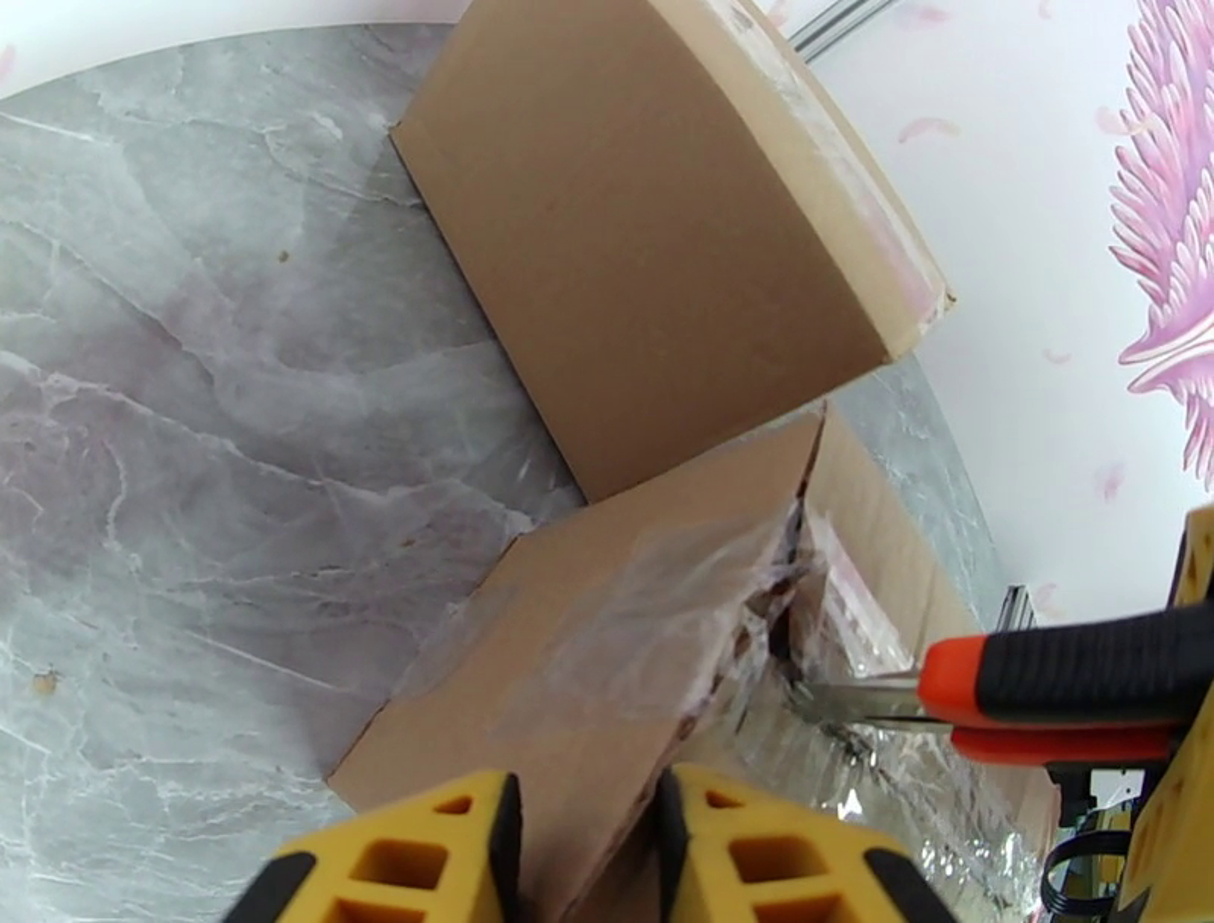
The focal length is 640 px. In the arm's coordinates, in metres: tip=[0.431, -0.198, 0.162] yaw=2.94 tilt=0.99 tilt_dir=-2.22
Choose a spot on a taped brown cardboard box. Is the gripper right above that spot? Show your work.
Taped brown cardboard box: at (597, 715)
Going straight down, the gripper lands at: (582, 785)
Gap right in the picture ≈ 0.013 m
Gap up in the picture ≈ 0.012 m
Picture right, in the arm's axes = (cos(yaw), sin(yaw)) = (cos(2.94), sin(2.94)) = (-0.980, 0.200)
Picture up, in the arm's axes = (-sin(yaw), cos(yaw)) = (-0.200, -0.980)
Move = gap right × picture right + gap up × picture up = 0.013 × (-0.980, 0.200) + 0.012 × (-0.200, -0.980) = (-0.015, -0.009) m
Target = tip + move = (0.431, -0.198) + (-0.015, -0.009) = (0.416, -0.207) m
Distance to move = √((-0.015)² + (-0.009)²) = 0.017 m
Lined up (within 0.02 m)? 0.017 < 0.02, so yes
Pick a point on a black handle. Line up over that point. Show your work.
Black handle: at (1093, 655)
Going straight down, the gripper lands at: (582, 785)
Gap right in the picture ≈ 0.031 m
Gap up in the picture ≈ 0.012 m
Picture right, in the arm's axes = (cos(yaw), sin(yaw)) = (cos(2.94), sin(2.94)) = (-0.980, 0.200)
Picture up, in the arm's axes = (-sin(yaw), cos(yaw)) = (-0.200, -0.980)
Move = gap right × picture right + gap up × picture up = 0.031 × (-0.980, 0.200) + 0.012 × (-0.200, -0.980) = (-0.033, -0.006) m
Target = tip + move = (0.431, -0.198) + (-0.033, -0.006) = (0.398, -0.204) m
Distance to move = √((-0.033)² + (-0.006)²) = 0.034 m
Lined up to begin with (within 0.02 m)? 0.034 ≥ 0.02, so no
